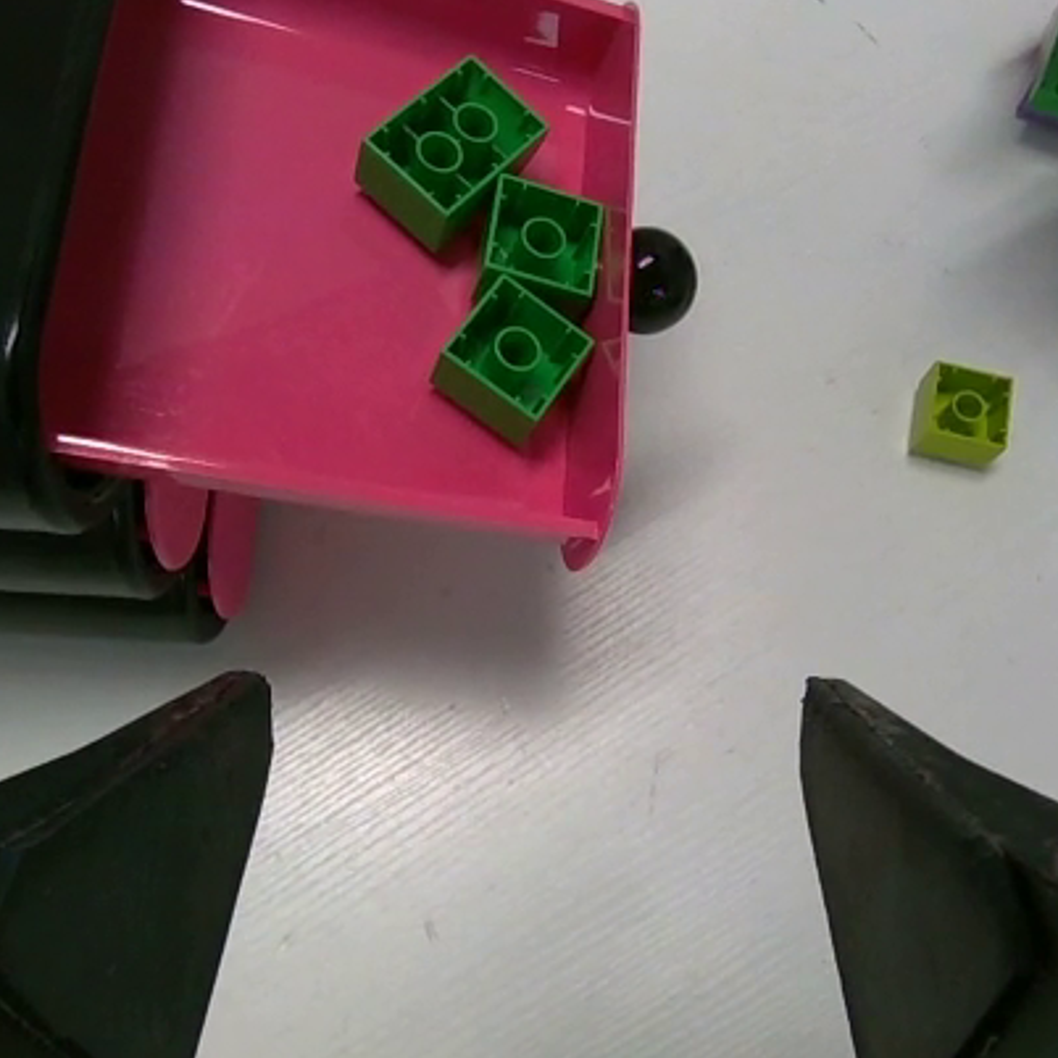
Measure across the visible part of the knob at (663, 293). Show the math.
Physical size ≈ 2.8 cm
Edges: (663, 230), (663, 330)
Size in the image = 330 − 230 = 100 px
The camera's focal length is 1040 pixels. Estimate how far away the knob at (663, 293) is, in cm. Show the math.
Depth = focal length × physical size / size in the image = 1040 × 2.8 / 100 = 29.1 cm
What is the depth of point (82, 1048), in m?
0.094
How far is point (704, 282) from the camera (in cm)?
43.6
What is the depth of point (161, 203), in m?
0.275
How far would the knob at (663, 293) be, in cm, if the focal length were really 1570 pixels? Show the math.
Depth = focal length × physical size / size in the image = 1570 × 2.8 / 100 = 44.0 cm
